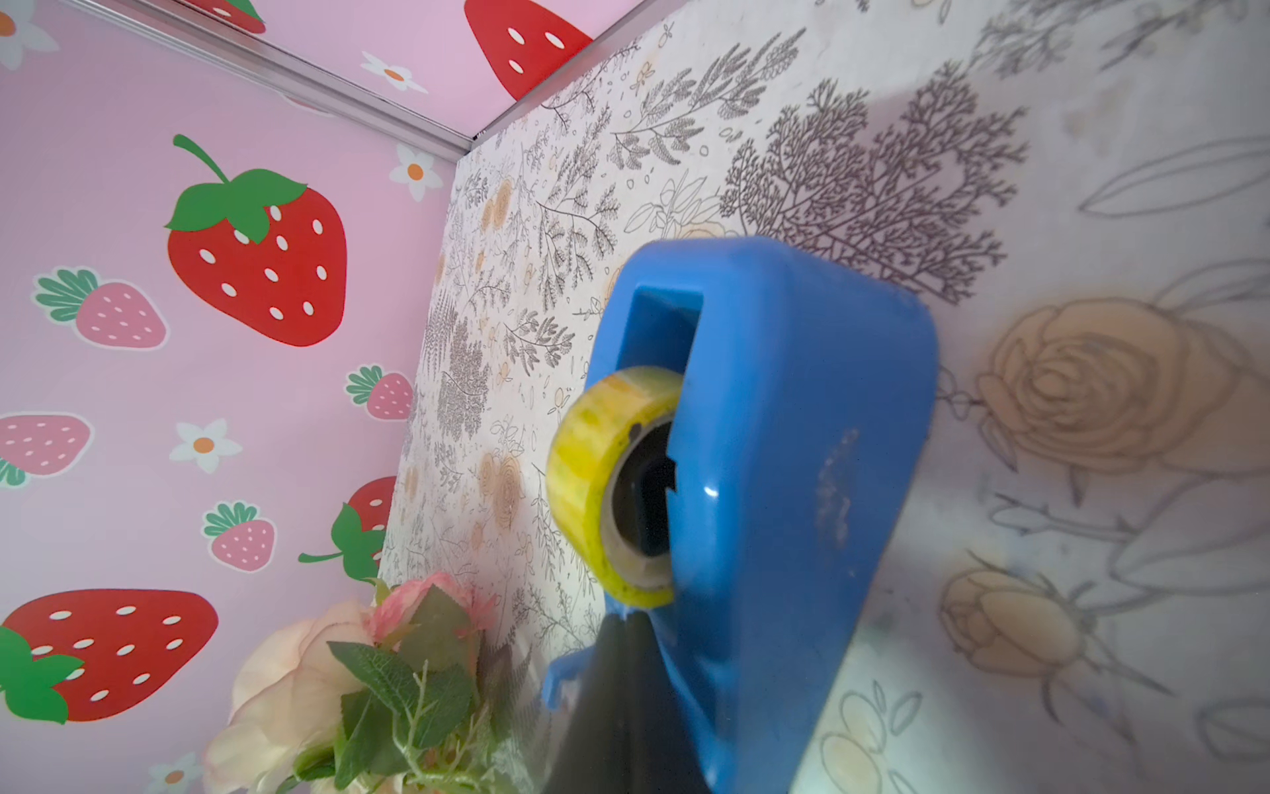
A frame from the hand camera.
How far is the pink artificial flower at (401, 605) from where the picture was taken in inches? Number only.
10.1

